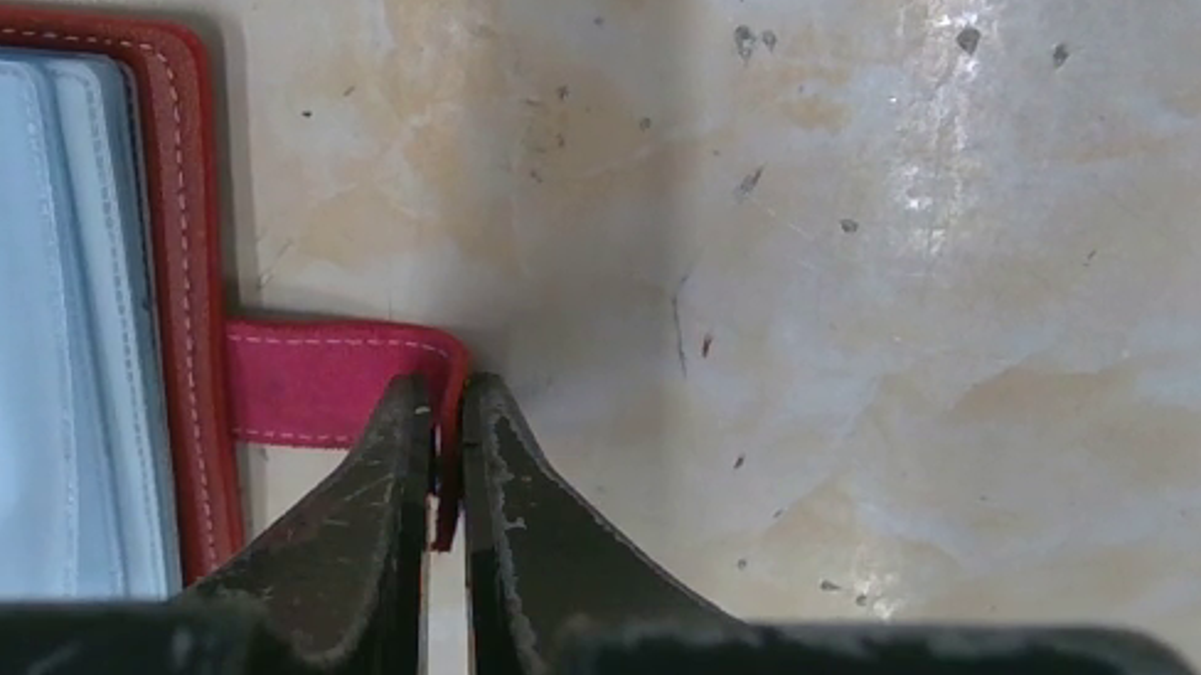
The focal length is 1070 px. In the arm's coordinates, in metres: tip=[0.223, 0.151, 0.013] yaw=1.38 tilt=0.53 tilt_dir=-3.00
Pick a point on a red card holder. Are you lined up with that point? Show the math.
Red card holder: at (276, 383)
Going straight down, the gripper lands at: (458, 387)
Gap right in the picture ≈ -0.026 m
Gap up in the picture ≈ 0.001 m
Picture right, in the arm's axes = (cos(yaw), sin(yaw)) = (cos(1.38), sin(1.38)) = (0.190, 0.982)
Picture up, in the arm's axes = (-sin(yaw), cos(yaw)) = (-0.982, 0.190)
Move = gap right · picture right + gap up · picture up = -0.026 · (0.190, 0.982) + 0.001 · (-0.982, 0.190) = (-0.006, -0.025) m
New position = tip + move = (0.223, 0.151) + (-0.006, -0.025) = (0.217, 0.126) m
Length of the move = √((-0.006)² + (-0.025)²) = 0.026 m
Lined up (within 0.02 m)? 0.026 ≥ 0.02, so no
